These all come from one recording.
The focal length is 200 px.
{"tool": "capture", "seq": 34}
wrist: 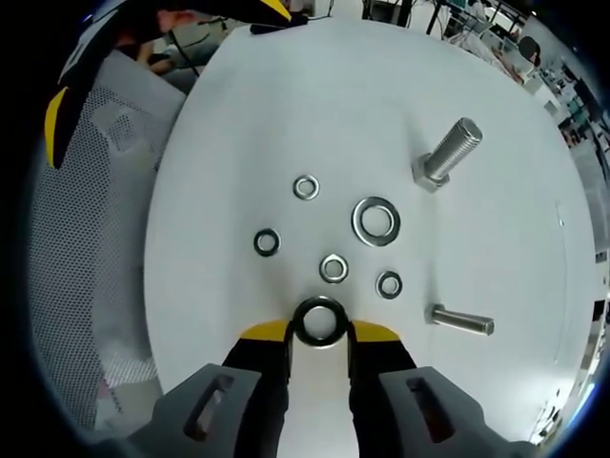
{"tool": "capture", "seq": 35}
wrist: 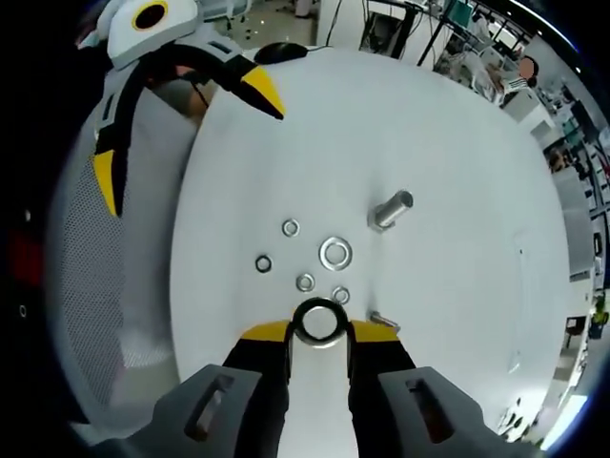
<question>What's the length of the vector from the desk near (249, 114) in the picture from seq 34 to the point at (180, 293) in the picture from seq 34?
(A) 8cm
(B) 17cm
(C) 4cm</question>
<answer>(B) 17cm</answer>
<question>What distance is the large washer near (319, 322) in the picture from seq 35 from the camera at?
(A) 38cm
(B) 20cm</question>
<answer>(B) 20cm</answer>
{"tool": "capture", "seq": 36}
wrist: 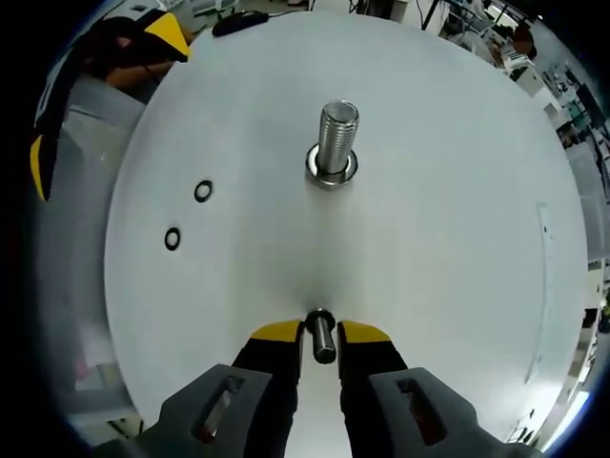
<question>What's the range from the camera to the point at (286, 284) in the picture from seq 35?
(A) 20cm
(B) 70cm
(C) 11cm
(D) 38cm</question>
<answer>(A) 20cm</answer>
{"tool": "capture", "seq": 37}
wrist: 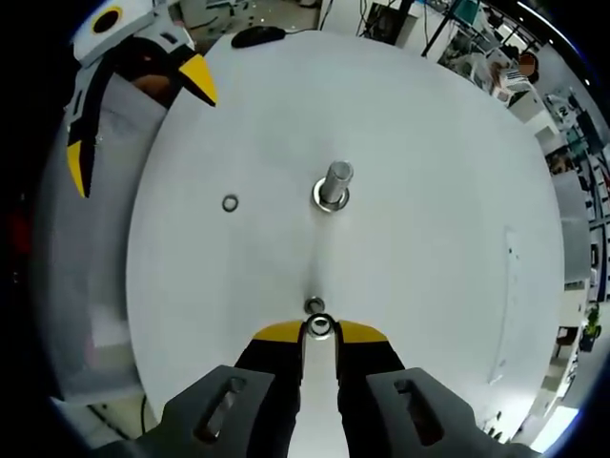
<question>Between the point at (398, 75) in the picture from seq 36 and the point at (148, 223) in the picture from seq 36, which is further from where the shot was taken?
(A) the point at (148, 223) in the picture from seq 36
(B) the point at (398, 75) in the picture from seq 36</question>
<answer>(B) the point at (398, 75) in the picture from seq 36</answer>
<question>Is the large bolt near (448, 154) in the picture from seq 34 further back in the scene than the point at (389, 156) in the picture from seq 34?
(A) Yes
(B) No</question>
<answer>(B) No</answer>
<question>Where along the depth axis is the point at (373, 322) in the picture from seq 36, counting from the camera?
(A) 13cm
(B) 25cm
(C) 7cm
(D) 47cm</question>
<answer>(A) 13cm</answer>
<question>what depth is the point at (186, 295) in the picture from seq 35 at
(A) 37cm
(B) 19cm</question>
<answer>(B) 19cm</answer>
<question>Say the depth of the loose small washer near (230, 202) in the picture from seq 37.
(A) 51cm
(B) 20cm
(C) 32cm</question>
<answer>(B) 20cm</answer>
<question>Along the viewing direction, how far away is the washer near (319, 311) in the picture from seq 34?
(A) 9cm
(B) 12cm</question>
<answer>(B) 12cm</answer>
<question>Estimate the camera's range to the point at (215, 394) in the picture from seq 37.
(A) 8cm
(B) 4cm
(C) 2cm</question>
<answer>(B) 4cm</answer>
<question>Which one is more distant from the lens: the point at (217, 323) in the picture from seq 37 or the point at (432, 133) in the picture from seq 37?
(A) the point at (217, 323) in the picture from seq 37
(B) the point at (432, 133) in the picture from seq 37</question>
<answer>(B) the point at (432, 133) in the picture from seq 37</answer>
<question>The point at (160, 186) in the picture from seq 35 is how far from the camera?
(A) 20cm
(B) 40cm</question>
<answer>(A) 20cm</answer>
